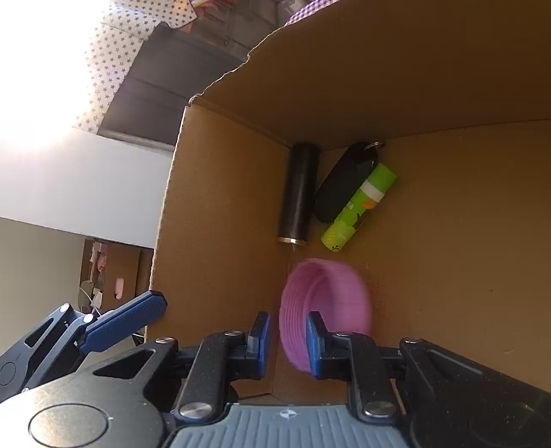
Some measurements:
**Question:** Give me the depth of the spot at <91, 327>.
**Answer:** 15.1 cm or so.

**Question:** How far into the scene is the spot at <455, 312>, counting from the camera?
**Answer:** I'd say 14.1 cm.

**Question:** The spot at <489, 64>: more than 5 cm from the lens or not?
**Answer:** yes

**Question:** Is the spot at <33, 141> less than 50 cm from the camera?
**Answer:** no

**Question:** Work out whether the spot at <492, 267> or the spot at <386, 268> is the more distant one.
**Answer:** The spot at <386, 268> is the farther one.

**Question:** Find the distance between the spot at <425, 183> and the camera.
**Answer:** Its depth is about 17.0 cm.

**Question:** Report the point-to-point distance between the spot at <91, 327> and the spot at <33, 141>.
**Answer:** That's roughly 78.3 cm.

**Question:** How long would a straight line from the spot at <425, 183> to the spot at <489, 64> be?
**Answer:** Straight line: 8.6 cm.

